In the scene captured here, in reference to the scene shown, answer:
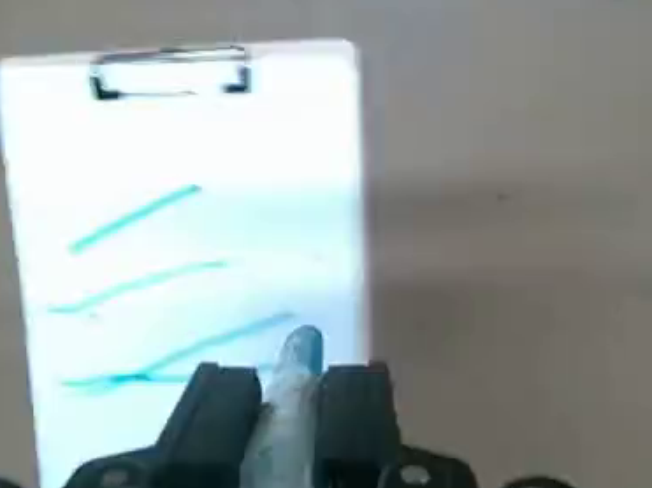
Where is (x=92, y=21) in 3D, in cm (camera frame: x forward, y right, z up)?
(40.2, -14.1, 13.5)

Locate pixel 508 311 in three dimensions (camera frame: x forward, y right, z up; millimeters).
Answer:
(432, 115, -42)

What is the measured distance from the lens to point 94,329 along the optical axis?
0.447 metres

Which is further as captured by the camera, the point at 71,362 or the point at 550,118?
the point at 71,362

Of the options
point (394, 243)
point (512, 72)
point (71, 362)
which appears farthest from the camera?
point (71, 362)

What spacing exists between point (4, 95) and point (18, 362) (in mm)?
174

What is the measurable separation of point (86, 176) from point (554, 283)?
0.299m

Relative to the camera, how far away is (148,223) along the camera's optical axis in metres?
0.427

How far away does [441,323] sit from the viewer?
1.431 feet

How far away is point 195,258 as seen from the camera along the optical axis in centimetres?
43.1

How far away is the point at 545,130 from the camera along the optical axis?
0.405m

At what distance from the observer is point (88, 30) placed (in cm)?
40.3

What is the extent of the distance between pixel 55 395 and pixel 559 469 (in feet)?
1.100

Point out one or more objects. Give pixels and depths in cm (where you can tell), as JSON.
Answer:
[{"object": "pen", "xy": [287, 432]}, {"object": "paper", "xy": [188, 232], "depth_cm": 42.7}]

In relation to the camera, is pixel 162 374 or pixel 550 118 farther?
pixel 162 374

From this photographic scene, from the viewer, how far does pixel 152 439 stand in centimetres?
46.2

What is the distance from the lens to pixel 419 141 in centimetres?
40.9

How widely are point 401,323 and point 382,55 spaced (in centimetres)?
16.8
